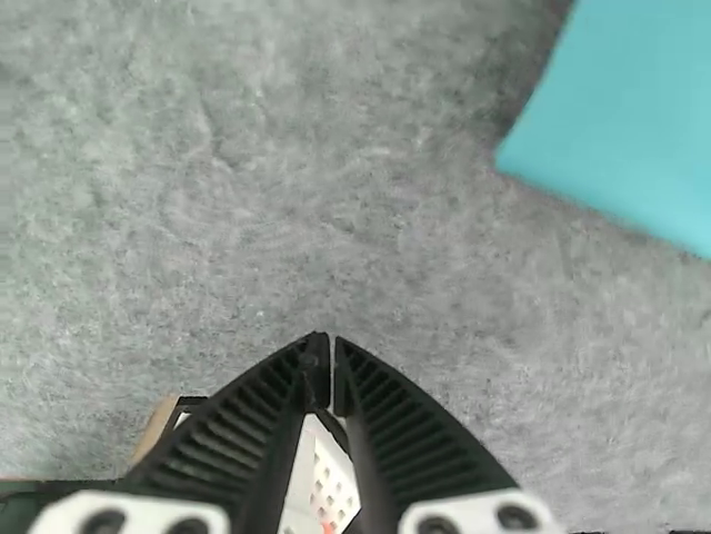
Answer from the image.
less depth (the point at (48, 189) vs the point at (327, 439)) ... The point at (48, 189)
less depth (the point at (251, 29) vs the point at (248, 308)) ... The point at (251, 29)
less depth (the point at (438, 293) vs the point at (451, 60)) ... The point at (451, 60)
the point at (91, 120) distance to camera ... 0.20 meters
the point at (451, 60) → the point at (327, 439) length ... 0.18 meters
